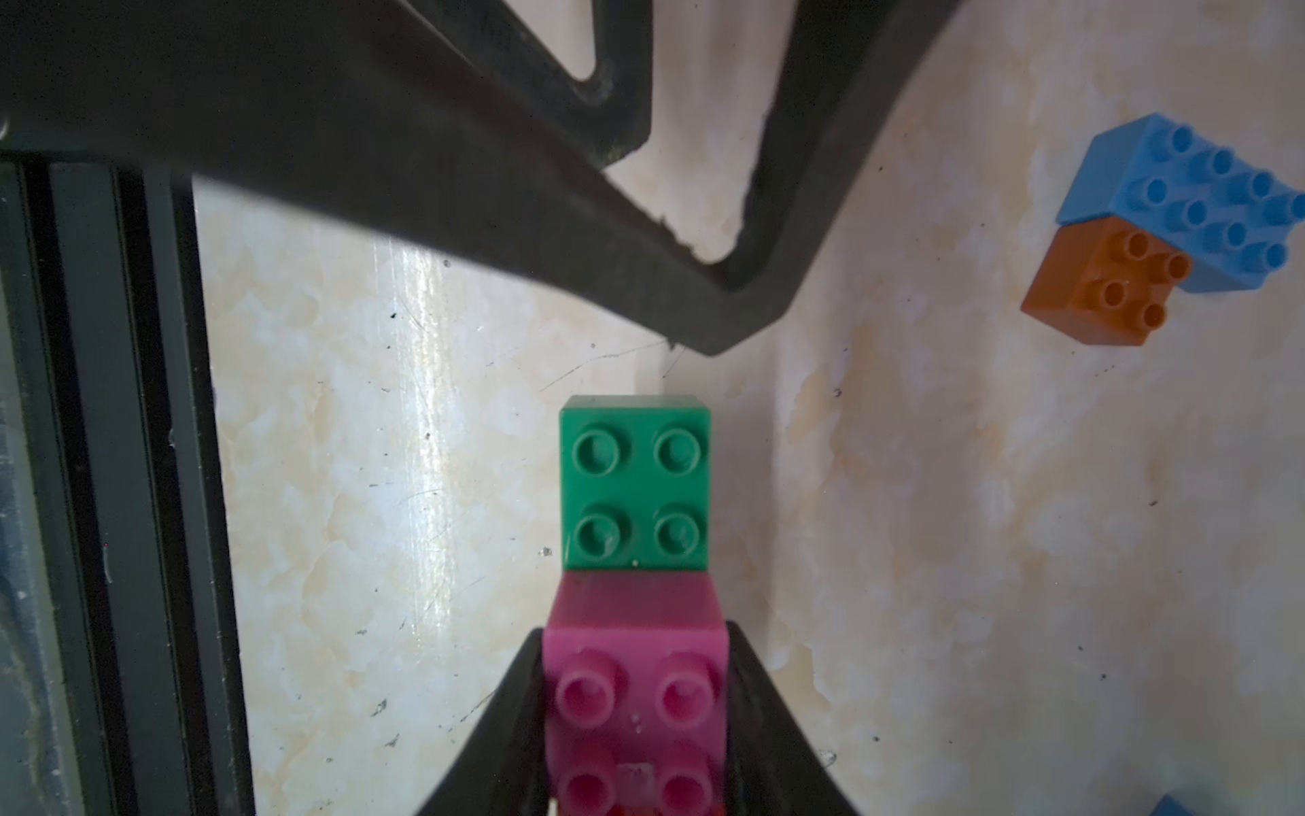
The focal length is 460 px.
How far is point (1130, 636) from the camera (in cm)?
19.2
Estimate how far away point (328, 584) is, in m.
0.17
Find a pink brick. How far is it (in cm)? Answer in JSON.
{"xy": [637, 706], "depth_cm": 7.5}
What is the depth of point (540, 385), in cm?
16.7
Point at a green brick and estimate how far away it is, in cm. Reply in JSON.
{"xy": [634, 487], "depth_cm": 9.0}
